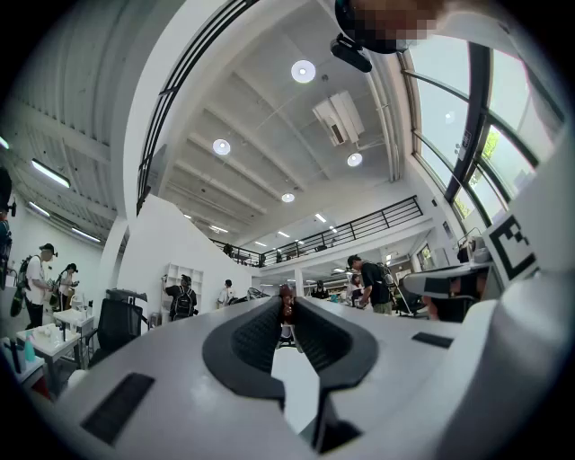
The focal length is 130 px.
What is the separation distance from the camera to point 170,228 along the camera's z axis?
3.229 meters

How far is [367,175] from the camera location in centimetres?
538.1

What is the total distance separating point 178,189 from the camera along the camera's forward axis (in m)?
5.888

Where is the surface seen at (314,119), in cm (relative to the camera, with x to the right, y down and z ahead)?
(95.6, -388.5, 394.9)

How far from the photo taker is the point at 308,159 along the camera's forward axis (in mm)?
5584

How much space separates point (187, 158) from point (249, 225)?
230.91 inches

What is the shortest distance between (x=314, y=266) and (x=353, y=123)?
18.856 feet

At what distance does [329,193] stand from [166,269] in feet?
22.941

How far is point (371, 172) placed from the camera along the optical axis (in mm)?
5295

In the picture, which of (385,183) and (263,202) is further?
(263,202)

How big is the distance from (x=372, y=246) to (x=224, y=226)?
888.6 cm

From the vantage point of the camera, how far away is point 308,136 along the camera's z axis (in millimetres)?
4470

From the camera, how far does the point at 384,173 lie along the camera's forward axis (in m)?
4.922

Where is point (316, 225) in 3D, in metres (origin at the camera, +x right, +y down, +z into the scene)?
(1.967, -0.291, 8.790)

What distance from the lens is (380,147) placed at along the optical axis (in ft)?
14.444

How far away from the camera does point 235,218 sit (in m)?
8.852

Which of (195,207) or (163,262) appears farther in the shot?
(195,207)

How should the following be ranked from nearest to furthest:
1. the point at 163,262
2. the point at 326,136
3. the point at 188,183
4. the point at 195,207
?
the point at 163,262 → the point at 326,136 → the point at 188,183 → the point at 195,207

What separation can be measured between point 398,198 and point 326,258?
389.8 cm

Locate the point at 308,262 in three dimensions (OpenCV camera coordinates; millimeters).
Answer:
(983, 1503, 5966)

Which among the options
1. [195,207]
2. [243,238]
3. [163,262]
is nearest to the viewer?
[163,262]

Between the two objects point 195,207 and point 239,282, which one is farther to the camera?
point 195,207

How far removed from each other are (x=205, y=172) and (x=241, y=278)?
5194 millimetres
